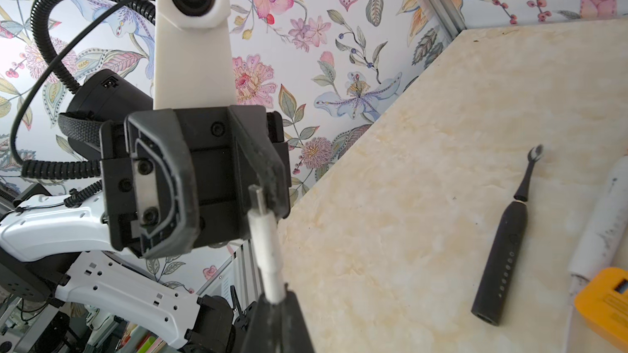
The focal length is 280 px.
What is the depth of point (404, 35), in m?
0.703
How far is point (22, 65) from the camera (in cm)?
58.6
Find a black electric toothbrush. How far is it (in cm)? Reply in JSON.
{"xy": [499, 269], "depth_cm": 29.9}
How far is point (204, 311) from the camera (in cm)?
45.2
